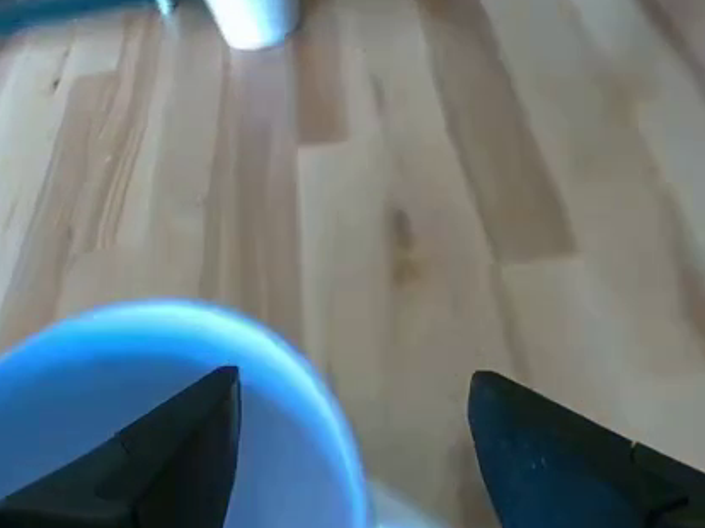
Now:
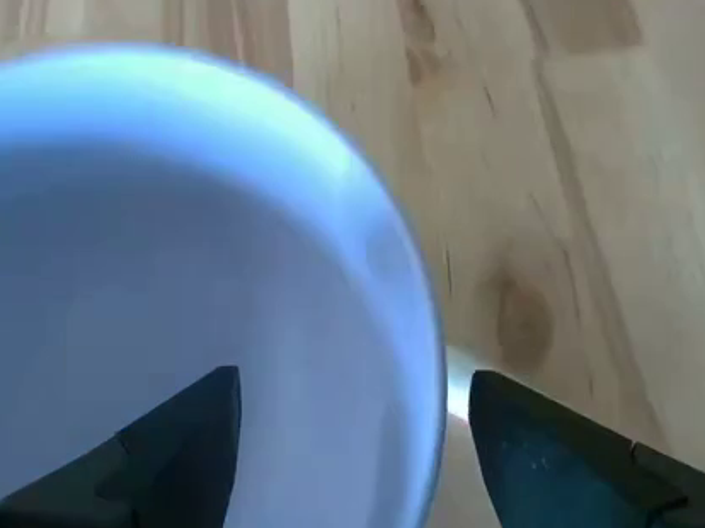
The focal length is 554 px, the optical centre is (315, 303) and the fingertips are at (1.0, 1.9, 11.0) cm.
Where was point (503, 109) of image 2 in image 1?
[466, 308]
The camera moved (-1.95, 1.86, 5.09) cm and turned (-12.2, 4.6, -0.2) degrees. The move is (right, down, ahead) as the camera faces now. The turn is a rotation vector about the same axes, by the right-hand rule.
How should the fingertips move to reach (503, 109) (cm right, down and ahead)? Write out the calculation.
Match in image 1: (466, 308)
Lens distortion: small
With the camera's turn undone = (466, 308) rotated by (12.2, -4.6, 0.2) degrees = (422, 190)
Parallax in x = 422 - 503 = -81 px
Pixels from centre = 422 - 315 = 107 px
Depth = (focal length · move right - pixels from centre · move ahead) / parallax = (554 · (-1.95) - 107 · 5.09) / (-81) = (-1080.3 - 544.63) / (-81) = -1624.93 / (-81) = 20.1 cm
Right of the camera = (x - centre x) · depth / focal length = (503 - 315) · 20.1 / 554 = 6.8 cm
Down from the camera = (y - centre y) · depth / focal length = (109 - 303) · 20.1 / 554 = -7.0 cm
From the fingertips = (right, down, depth) - fingertips = (6.8, -7.0, 20.1) - (1.0, 1.9, 11.0) = (5.8, -8.9, 9.1) cm
Would the fingertips close on that exact spot? no
